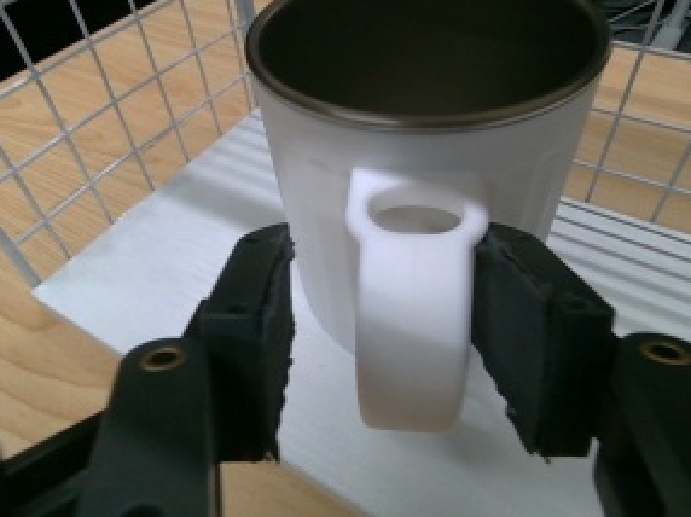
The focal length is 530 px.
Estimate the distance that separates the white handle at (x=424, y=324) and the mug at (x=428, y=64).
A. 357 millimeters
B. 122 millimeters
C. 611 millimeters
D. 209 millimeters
B
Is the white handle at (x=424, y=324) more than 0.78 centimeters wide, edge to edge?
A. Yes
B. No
A
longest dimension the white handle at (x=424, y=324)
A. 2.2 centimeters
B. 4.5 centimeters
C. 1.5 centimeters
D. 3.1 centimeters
B
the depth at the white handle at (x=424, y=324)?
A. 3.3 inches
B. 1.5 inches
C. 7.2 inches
A
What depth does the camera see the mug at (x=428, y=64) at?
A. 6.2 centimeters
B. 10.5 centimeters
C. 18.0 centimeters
C
